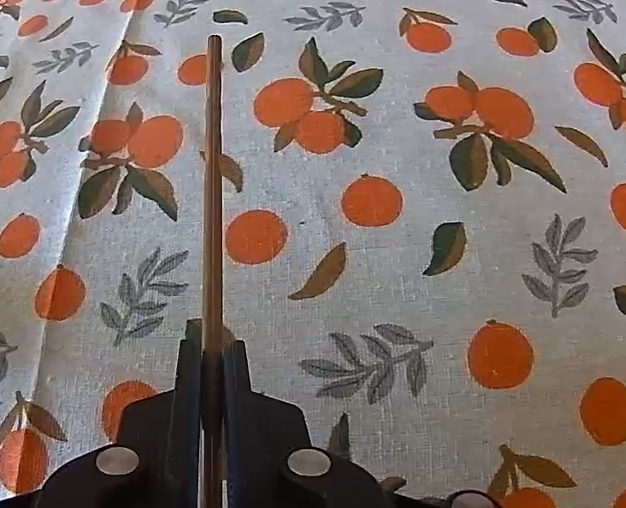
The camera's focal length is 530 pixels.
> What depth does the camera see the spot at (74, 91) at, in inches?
around 8.9 in
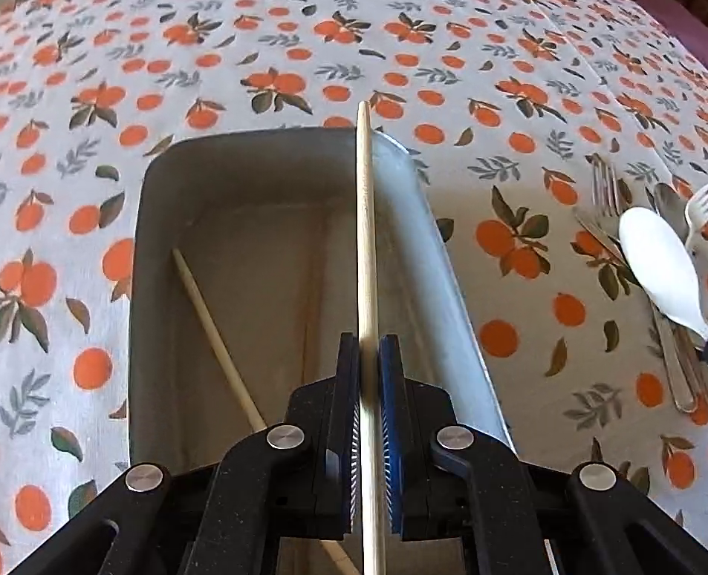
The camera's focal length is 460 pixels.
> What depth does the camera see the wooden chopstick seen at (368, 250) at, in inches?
around 5.7 in
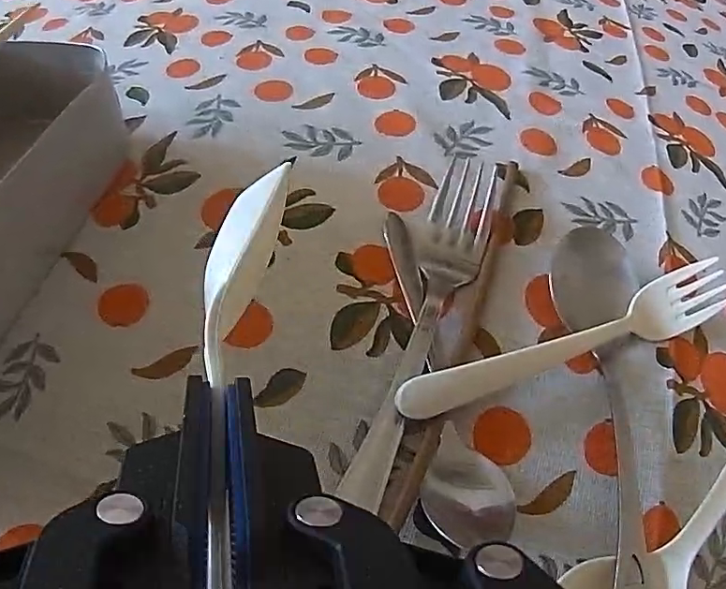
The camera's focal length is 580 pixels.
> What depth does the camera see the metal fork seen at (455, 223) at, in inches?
around 9.7 in
